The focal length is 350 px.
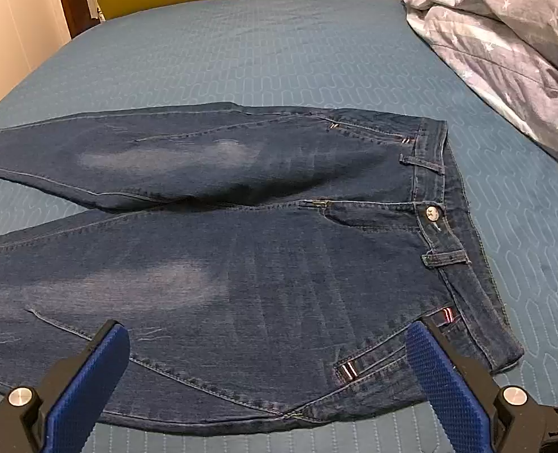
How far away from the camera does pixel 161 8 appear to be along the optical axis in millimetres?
1358

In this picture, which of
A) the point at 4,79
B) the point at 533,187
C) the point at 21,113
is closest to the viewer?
the point at 533,187

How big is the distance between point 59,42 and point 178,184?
103.20 inches

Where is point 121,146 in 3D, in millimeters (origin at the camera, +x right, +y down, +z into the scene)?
(-265, -135, 527)

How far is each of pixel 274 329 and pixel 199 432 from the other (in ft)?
0.37

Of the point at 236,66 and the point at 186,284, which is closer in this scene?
the point at 186,284

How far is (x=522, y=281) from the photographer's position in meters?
0.33

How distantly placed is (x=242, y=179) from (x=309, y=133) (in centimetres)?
14.6

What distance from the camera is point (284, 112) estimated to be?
1.824 feet

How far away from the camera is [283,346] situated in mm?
278

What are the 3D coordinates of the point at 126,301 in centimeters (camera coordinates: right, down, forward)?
(-15.8, 7.8, 32.6)

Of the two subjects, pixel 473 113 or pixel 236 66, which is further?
pixel 236 66

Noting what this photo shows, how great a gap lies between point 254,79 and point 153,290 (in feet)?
1.69

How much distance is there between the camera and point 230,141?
1.648 feet

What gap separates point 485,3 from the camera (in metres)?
0.53

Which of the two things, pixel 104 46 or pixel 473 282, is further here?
pixel 104 46

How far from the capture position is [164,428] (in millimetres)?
241

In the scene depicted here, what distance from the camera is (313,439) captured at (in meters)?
0.24

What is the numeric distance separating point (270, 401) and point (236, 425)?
34 mm

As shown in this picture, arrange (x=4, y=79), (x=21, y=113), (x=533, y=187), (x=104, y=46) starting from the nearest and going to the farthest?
(x=533, y=187) < (x=21, y=113) < (x=104, y=46) < (x=4, y=79)

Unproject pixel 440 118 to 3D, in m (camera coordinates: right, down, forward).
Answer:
(0.296, -0.195, 0.557)

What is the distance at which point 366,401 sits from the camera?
0.25 m

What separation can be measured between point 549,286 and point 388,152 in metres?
0.28
